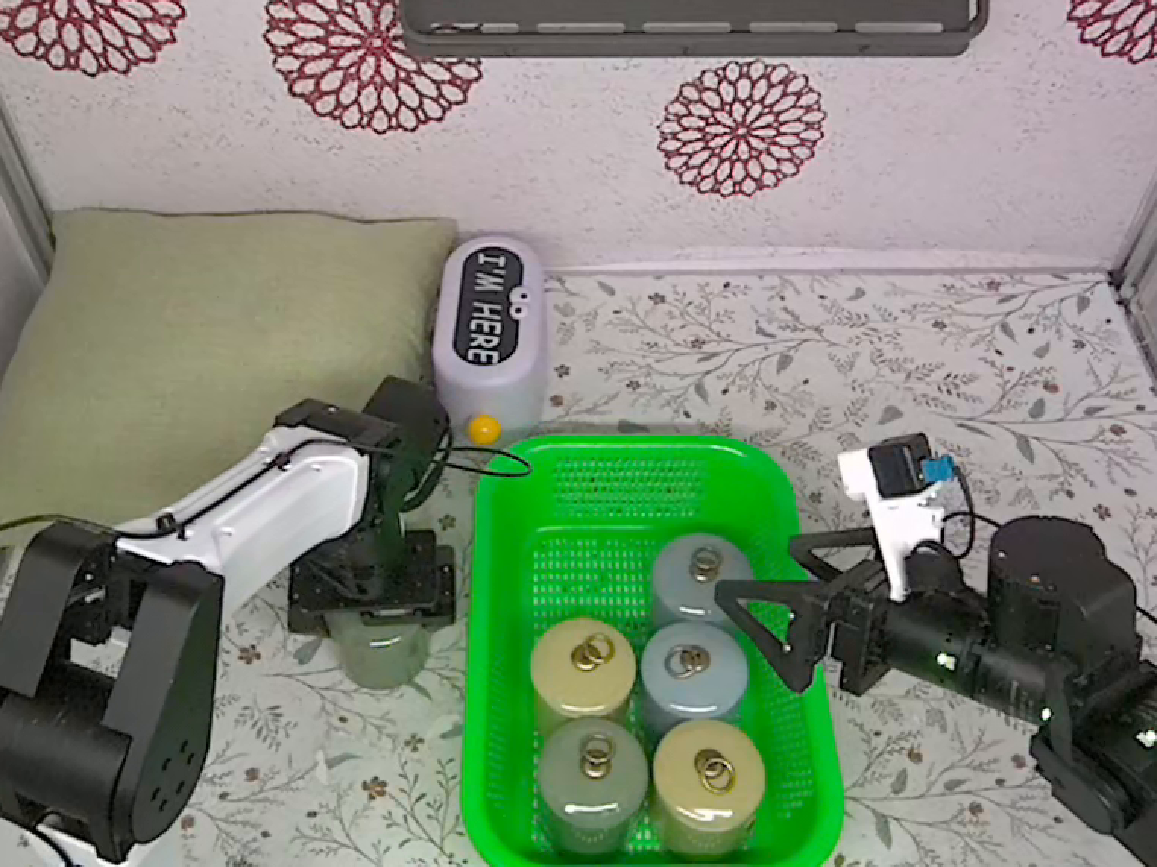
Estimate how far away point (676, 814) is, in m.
0.790
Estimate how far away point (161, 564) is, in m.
0.525
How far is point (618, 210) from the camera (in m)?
1.229
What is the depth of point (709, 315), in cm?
121.8
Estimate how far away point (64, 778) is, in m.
0.499
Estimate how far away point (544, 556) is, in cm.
101.9
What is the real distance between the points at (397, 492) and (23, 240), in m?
0.687
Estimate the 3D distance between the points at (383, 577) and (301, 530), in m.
0.190
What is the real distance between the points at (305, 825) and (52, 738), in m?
0.409
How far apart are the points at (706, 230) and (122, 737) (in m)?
0.906
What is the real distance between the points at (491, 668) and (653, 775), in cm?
14.2
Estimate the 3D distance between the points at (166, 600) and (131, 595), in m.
0.046
